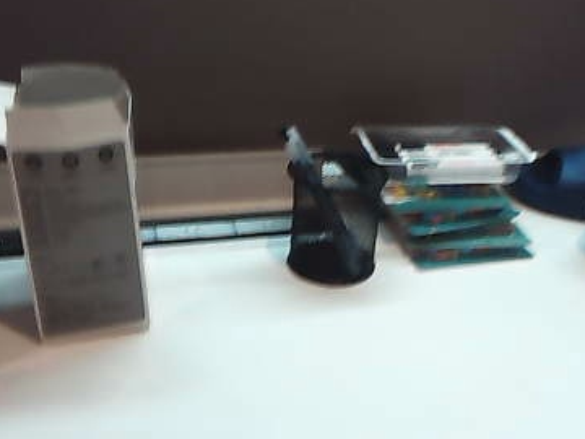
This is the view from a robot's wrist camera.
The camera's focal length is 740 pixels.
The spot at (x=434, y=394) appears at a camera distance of 53.7 cm.
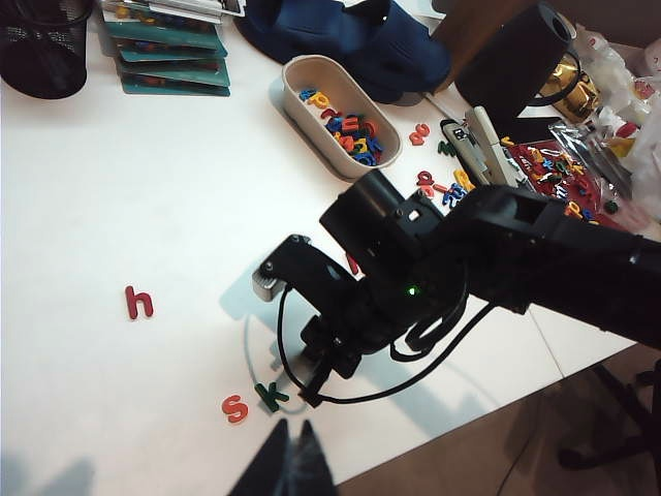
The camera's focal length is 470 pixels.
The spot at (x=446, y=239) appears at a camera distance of 29.5 cm.
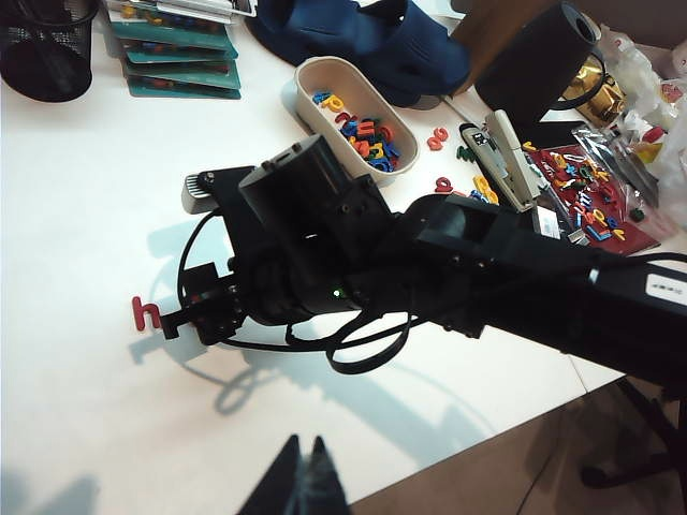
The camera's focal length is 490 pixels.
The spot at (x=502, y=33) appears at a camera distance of 72.5 cm.
